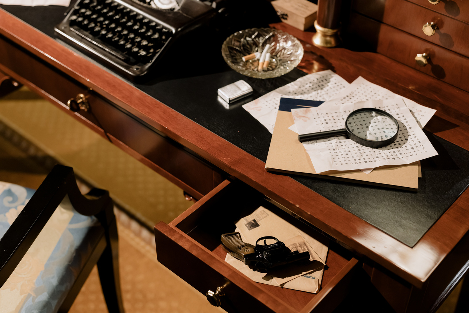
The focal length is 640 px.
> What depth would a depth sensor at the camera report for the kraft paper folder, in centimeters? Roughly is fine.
104
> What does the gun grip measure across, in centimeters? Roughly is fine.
4
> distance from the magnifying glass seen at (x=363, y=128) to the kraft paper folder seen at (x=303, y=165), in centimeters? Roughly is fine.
13
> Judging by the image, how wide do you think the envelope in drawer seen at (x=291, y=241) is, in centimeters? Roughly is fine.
11
